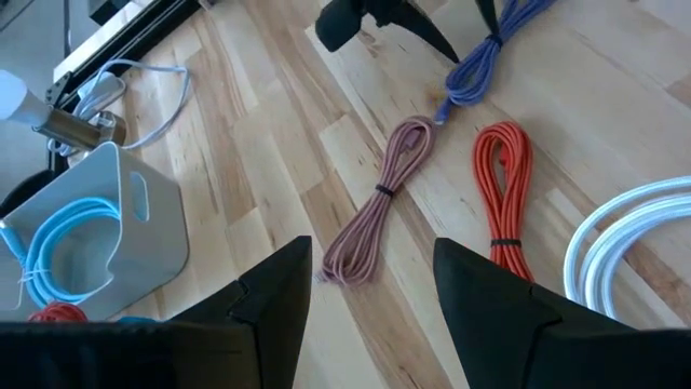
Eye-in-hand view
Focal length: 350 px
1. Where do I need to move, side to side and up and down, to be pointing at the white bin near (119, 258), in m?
0.206 metres left / 0.095 metres down.
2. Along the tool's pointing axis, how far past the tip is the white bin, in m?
0.163 metres.
